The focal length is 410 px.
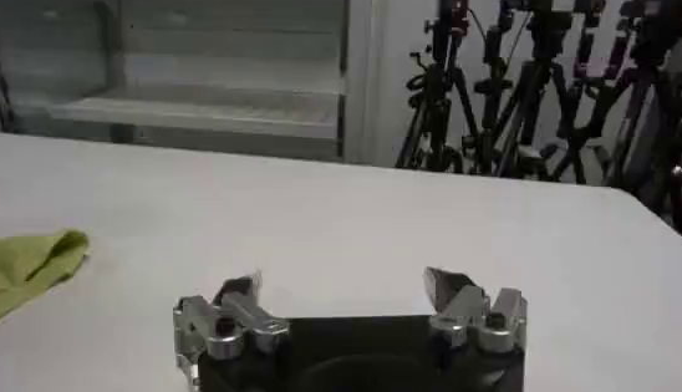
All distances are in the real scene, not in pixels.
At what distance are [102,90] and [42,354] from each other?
1422 millimetres

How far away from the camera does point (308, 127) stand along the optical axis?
1.085 meters

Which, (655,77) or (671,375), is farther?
(655,77)

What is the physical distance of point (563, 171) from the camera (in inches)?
50.62

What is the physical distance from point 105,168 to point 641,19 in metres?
1.292

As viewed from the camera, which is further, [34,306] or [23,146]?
[23,146]

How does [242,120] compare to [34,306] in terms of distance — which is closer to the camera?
[34,306]

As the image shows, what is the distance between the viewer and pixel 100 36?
1433 mm

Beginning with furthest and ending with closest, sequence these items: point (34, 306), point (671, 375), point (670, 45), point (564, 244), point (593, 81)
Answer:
1. point (593, 81)
2. point (670, 45)
3. point (564, 244)
4. point (34, 306)
5. point (671, 375)

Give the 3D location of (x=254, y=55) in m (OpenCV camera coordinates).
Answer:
(-0.299, -0.485, 1.419)

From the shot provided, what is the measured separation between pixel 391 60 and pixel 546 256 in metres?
1.190

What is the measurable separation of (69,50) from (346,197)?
49.24 inches

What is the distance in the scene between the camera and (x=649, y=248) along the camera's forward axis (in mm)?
453

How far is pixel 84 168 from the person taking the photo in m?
0.613

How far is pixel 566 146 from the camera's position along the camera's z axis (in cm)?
128.4

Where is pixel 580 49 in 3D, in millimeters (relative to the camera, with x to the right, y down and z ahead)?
(684, -418, 1171)

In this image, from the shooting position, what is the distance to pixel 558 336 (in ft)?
1.052

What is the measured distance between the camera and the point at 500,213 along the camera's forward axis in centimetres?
52.1

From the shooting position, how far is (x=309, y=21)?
1346 millimetres

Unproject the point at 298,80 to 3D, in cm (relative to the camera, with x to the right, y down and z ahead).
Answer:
(-14.9, -40.1, 142.9)

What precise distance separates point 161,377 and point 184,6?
1.423 meters

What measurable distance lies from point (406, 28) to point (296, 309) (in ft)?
4.380

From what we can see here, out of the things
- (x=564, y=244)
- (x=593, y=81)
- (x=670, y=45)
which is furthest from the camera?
(x=593, y=81)
